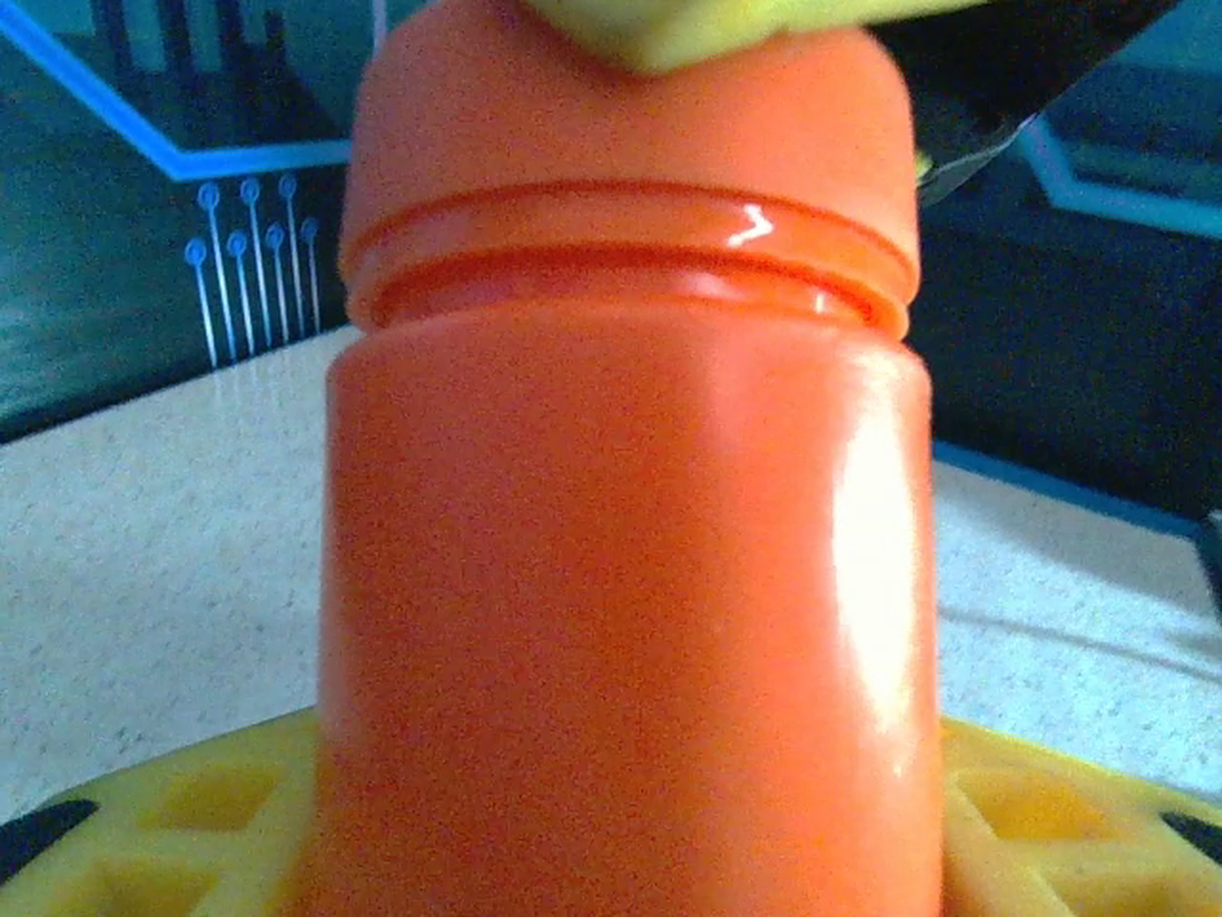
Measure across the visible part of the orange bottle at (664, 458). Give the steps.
Physical span ≈ 4.6 cm
Edges: (329, 458), (930, 458)
Span in pixels = 930 - 329 = 601 px
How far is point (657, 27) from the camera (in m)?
0.043
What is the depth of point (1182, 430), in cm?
55.9
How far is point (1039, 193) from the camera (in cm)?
54.5
